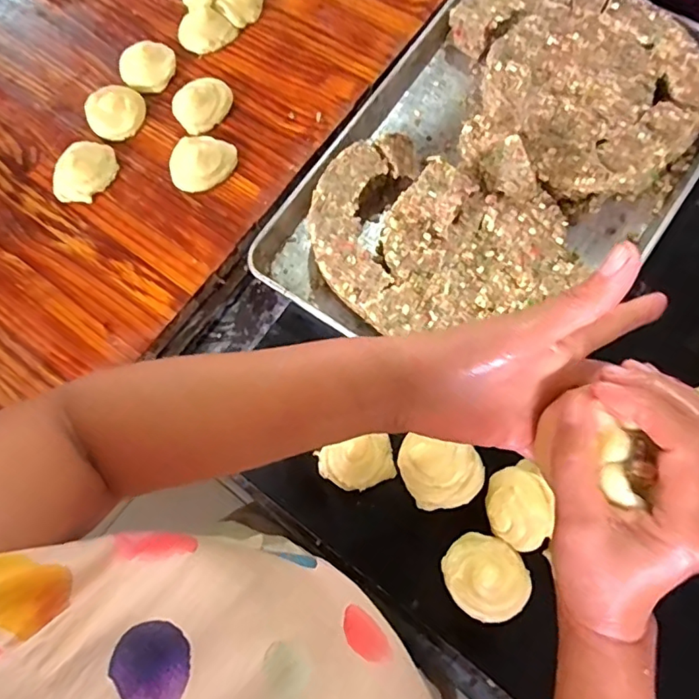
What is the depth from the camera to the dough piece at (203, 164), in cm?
70.8
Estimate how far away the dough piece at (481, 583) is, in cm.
56.0
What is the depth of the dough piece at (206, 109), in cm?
74.3
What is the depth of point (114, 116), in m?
0.741
